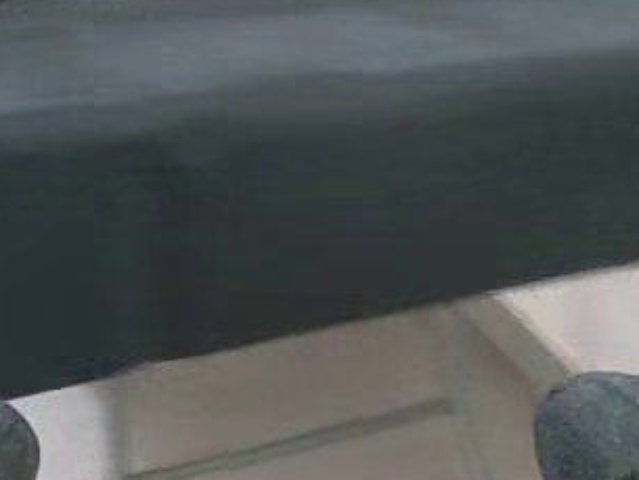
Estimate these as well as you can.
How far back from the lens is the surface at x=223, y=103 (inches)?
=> It's roughly 12.9 inches from the lens.
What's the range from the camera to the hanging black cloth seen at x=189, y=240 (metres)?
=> The camera is 0.334 metres from the hanging black cloth seen at x=189, y=240.
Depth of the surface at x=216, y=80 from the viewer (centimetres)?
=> The surface at x=216, y=80 sits about 33.4 centimetres away.
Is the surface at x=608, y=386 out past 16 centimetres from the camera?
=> no
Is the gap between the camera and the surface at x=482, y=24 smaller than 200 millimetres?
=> no
